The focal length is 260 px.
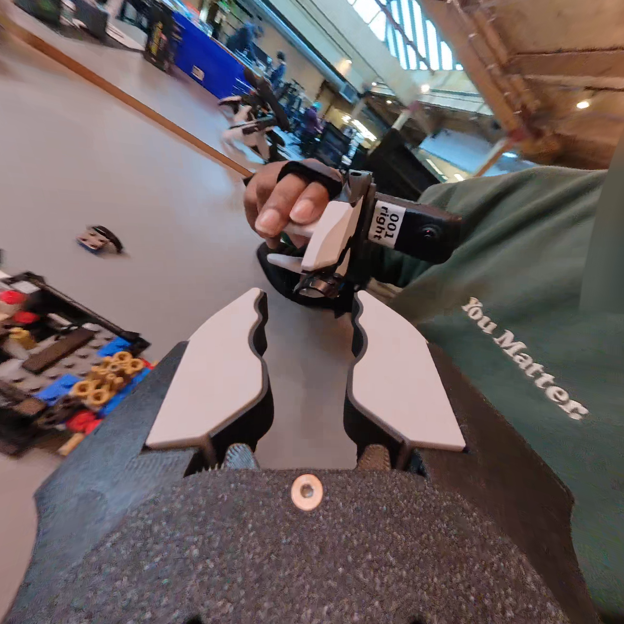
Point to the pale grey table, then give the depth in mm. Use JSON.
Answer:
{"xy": [101, 162], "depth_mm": 318}

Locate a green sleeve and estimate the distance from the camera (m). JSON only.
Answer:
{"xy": [506, 304], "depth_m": 0.263}

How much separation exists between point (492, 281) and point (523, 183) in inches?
5.57

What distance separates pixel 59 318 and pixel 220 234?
235mm

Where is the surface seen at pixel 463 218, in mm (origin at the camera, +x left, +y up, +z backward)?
(-196, 120, -339)

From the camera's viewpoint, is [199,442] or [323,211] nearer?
[199,442]

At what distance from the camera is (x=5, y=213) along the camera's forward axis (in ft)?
0.654

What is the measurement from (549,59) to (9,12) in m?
5.576

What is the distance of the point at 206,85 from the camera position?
3.635 feet

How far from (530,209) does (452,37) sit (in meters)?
5.647

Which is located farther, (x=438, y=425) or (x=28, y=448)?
(x=28, y=448)

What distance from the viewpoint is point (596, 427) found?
18.8cm

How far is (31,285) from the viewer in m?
0.147

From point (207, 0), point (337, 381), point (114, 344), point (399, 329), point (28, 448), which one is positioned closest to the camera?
point (399, 329)

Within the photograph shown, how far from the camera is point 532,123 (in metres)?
4.446

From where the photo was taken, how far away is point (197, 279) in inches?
10.73

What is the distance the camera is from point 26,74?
35.8 centimetres

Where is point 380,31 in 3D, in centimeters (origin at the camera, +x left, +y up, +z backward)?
(-128.1, 523.6, -487.9)

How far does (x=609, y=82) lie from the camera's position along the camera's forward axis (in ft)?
9.793
